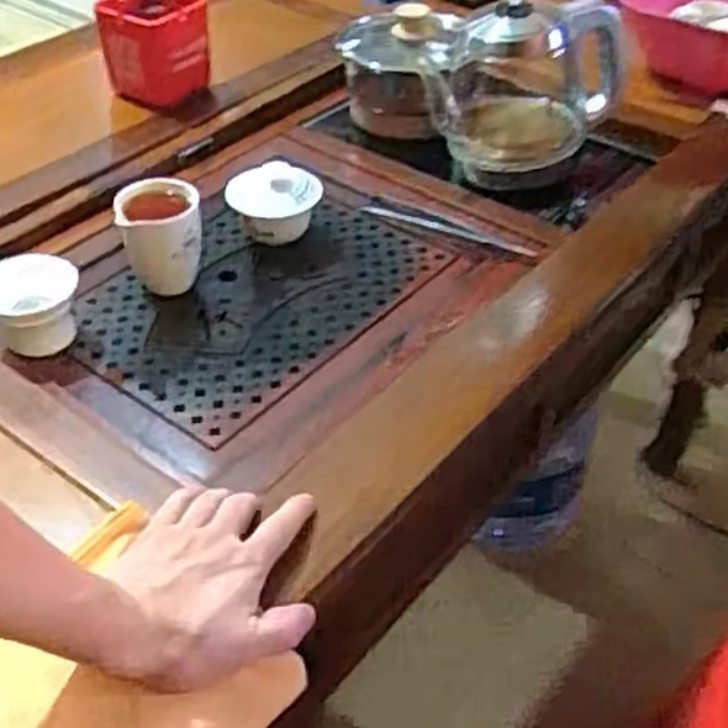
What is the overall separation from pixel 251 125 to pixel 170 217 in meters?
0.32

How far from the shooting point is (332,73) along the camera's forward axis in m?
1.12

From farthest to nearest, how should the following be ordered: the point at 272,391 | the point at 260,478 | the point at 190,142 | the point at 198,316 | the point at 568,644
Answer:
the point at 568,644
the point at 190,142
the point at 198,316
the point at 272,391
the point at 260,478

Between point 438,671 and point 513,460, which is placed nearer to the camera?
point 513,460

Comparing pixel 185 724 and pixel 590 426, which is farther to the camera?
pixel 590 426

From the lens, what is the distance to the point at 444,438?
64.0cm

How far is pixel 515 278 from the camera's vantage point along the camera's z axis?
835 mm

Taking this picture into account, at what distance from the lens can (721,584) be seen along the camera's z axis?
4.799 feet

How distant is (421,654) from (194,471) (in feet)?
2.77

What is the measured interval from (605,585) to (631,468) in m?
0.33

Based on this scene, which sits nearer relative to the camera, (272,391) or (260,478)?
(260,478)

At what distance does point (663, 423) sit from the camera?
1756mm

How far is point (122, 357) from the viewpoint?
0.76 m

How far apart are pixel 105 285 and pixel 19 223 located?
4.59 inches

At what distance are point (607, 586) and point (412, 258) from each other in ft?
2.92

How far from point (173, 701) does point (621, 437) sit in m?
1.46

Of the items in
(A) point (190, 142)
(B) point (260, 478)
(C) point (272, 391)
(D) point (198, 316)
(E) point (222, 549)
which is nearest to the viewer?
(E) point (222, 549)

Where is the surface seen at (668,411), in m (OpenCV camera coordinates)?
(0.593, 0.093, 1.752)

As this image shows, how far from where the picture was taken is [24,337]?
757 mm

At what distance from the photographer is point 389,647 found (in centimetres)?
137.7

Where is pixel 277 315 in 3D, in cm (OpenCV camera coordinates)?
(-7.7, -4.3, 79.9)

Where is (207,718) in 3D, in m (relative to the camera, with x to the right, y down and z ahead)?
(-0.083, 0.189, 0.471)

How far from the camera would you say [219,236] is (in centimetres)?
88.6
